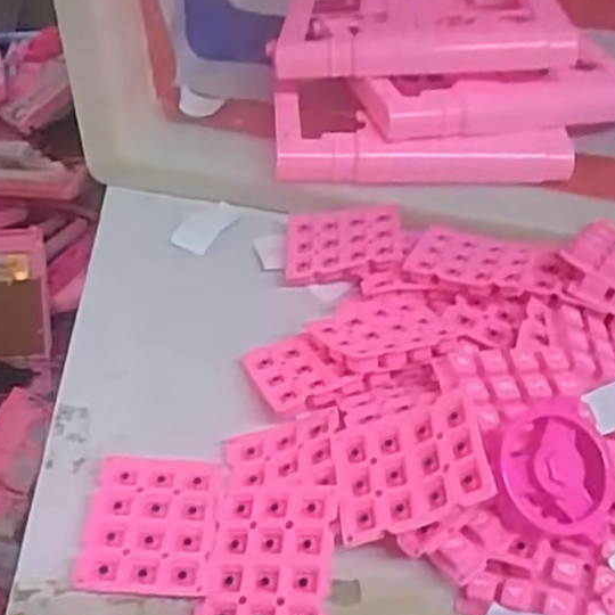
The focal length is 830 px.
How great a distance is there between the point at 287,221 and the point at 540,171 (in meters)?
0.141

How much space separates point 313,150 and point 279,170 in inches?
0.84

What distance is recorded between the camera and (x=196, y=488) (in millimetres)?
340

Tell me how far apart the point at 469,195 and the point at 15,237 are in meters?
0.529

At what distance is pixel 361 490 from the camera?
0.314 metres

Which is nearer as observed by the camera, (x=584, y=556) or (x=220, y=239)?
(x=584, y=556)

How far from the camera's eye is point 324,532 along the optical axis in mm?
307

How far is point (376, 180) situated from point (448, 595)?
22.7 cm

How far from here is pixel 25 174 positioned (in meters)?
0.843

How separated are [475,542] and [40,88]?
72.1 centimetres

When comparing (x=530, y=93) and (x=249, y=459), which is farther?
(x=530, y=93)

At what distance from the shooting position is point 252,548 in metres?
0.312

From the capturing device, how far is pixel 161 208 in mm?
474

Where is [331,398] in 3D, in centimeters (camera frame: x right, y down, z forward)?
(1.1, 3.9, 36.0)

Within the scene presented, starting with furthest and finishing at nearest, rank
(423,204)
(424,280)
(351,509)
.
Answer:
(423,204) > (424,280) > (351,509)

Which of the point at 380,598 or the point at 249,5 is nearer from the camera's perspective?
the point at 380,598

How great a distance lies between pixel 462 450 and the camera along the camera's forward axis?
30.3 cm

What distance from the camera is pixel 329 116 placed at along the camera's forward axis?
0.499 m

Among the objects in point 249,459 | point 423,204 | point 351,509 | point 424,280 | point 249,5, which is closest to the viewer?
point 351,509

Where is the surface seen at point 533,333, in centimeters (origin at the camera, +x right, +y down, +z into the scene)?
(10.3, 1.2, 37.9)

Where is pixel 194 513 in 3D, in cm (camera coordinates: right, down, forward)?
(-4.6, 8.3, 33.1)

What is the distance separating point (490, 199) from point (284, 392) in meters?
0.172

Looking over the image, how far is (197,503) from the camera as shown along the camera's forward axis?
1.098ft
